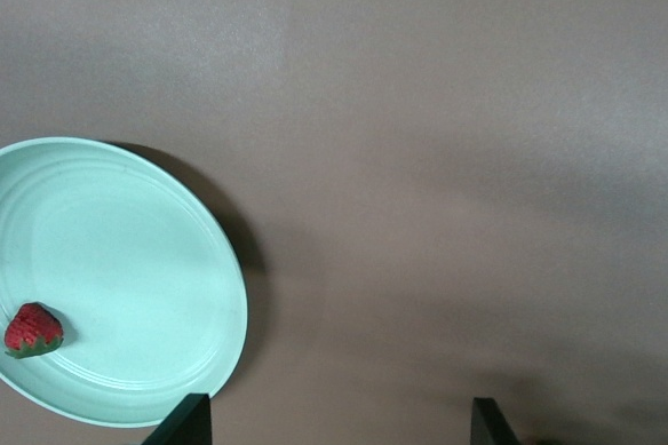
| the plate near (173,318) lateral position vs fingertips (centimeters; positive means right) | -12 |
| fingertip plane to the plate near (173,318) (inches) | 5 |
